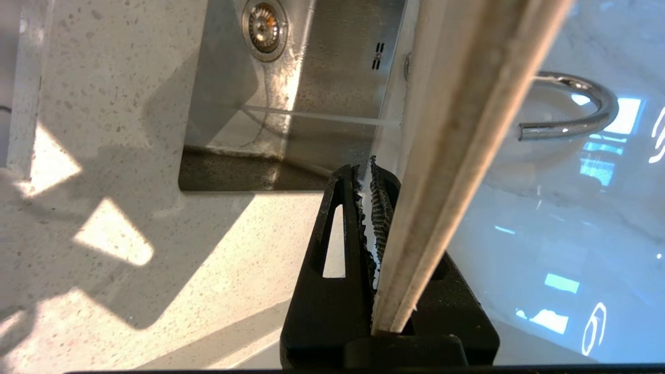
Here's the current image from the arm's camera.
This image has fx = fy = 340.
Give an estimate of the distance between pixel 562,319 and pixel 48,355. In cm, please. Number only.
67.3
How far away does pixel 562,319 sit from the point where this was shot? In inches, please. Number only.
21.8
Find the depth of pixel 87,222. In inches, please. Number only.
8.9
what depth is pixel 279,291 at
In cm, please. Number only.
42.6
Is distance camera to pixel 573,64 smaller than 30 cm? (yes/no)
no
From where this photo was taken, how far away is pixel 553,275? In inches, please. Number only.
22.1
